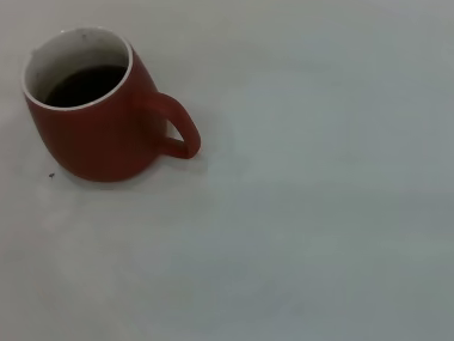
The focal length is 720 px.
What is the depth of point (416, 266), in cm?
53.1
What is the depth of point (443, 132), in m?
0.589
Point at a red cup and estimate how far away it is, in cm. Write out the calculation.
Position in the image: (109, 138)
Edges: (46, 143), (151, 80)
Apparent size = sqrt((151 - 46)**2 + (143 - 80)**2) = 122 px
Actual size ~ 9.4 cm
Depth = focal length * actual size / apparent size = 720 * 9.4 / 122 = 55.5 cm
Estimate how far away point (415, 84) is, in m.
0.616
